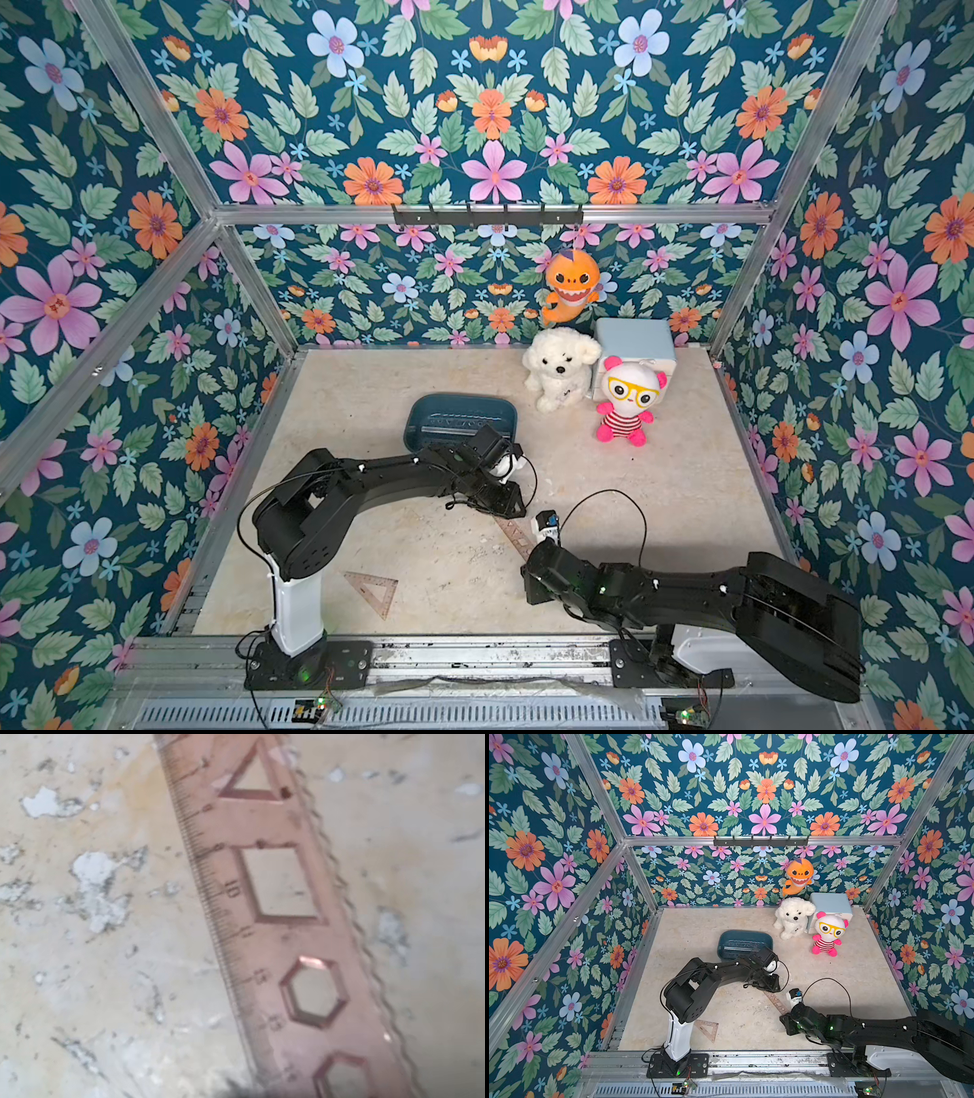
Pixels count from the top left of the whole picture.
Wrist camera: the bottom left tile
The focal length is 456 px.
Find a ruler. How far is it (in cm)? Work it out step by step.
Pixel: (283, 896)
Endpoints: (228, 985), (359, 940)
Span in the image = sqrt((359 - 228)^2 + (985 - 940)^2) = 139 px
Actual span: about 3.1 cm
Depth = focal length * actual span / span in the image = 456 * 3.1 / 139 = 10.2 cm
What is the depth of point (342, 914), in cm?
9.8
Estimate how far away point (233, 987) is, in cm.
10.6
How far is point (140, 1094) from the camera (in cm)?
11.2
